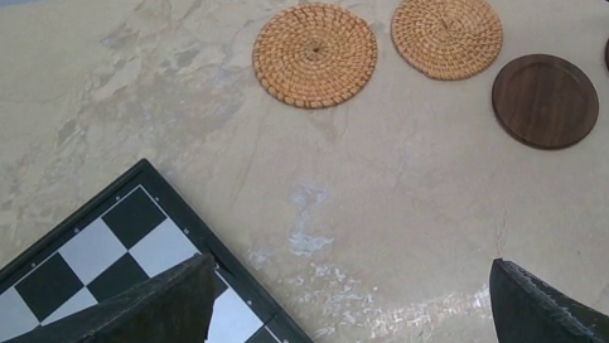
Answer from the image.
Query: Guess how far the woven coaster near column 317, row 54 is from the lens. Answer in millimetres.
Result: 424
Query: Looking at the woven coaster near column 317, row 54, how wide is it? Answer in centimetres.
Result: 10.7
